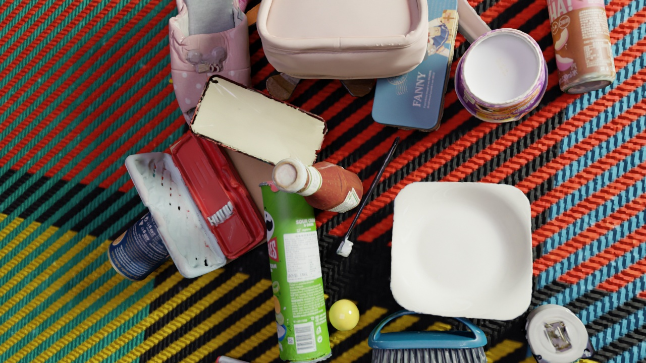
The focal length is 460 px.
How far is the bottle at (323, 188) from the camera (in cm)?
55.1
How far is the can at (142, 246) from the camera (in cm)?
69.6
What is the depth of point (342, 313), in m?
0.591
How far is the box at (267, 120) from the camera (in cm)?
61.2
